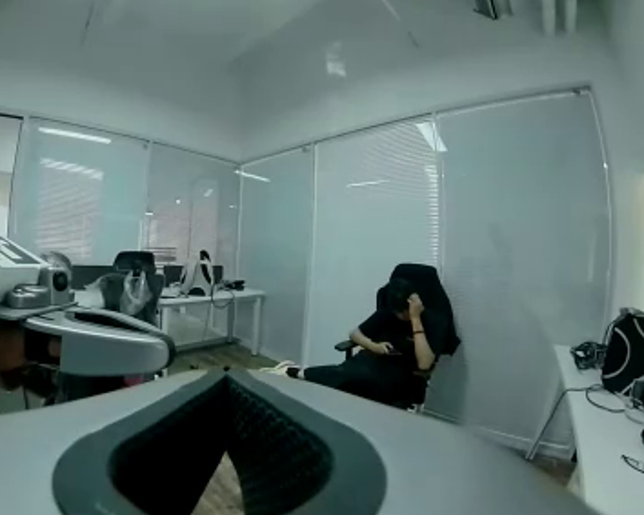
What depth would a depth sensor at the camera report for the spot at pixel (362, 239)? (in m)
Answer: 2.47
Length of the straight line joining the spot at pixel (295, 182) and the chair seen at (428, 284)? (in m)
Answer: 1.63
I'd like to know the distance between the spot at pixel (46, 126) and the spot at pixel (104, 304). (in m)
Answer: 1.72
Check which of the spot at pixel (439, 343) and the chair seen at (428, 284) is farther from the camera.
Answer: chair seen at (428, 284)
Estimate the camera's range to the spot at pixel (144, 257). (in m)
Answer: 1.70
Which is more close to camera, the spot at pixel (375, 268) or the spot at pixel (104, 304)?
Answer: spot at pixel (104, 304)
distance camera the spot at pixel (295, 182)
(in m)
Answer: 2.82
